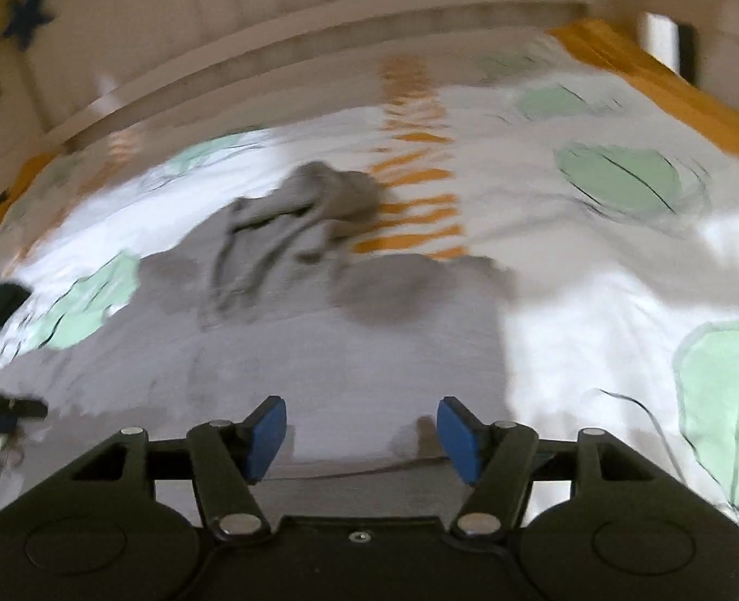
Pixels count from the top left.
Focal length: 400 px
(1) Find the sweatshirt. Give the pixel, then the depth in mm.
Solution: (302, 336), 275 mm
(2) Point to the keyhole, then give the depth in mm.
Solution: Keyhole not found.
